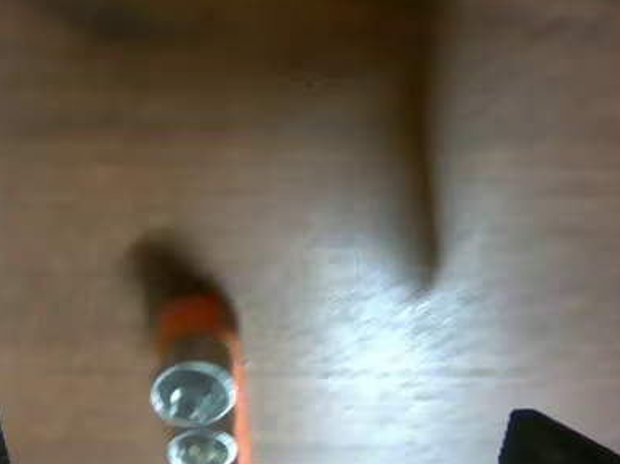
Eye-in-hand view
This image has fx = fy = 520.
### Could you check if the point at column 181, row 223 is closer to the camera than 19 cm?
yes

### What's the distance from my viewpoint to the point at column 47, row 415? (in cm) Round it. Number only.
12

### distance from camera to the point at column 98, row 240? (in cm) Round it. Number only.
10

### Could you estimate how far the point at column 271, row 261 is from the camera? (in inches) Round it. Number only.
4

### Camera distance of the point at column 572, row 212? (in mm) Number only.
111

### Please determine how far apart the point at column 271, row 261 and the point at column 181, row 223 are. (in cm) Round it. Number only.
2

